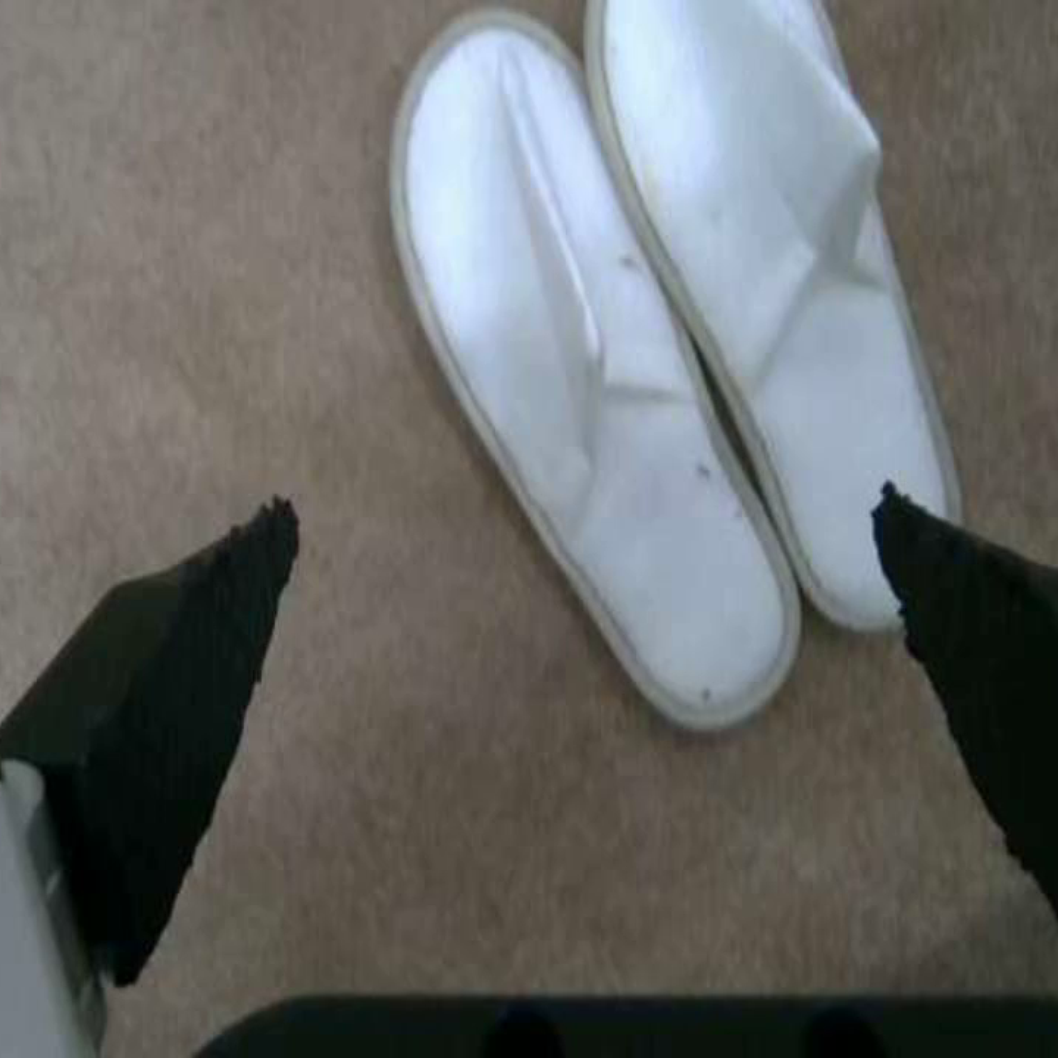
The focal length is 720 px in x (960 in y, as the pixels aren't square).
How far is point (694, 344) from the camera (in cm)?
33.4
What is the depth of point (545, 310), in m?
0.304
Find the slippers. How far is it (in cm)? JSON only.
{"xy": [591, 397], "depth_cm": 29.5}
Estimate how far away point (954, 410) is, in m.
0.341
